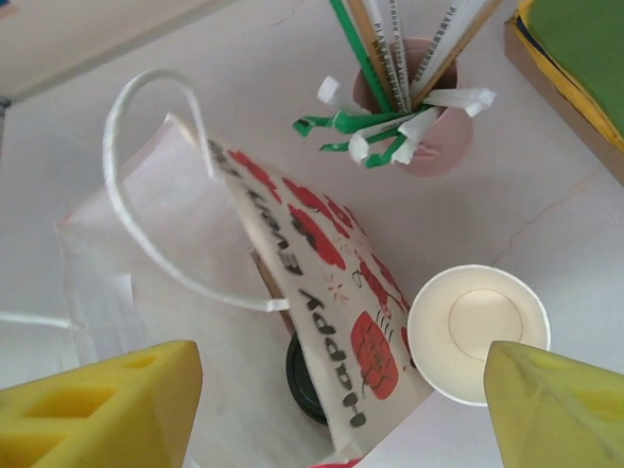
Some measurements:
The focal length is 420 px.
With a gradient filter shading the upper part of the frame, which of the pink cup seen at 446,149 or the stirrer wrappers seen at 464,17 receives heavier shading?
the stirrer wrappers
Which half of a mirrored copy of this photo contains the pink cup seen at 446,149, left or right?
left
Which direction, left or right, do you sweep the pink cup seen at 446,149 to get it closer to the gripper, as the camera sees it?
left
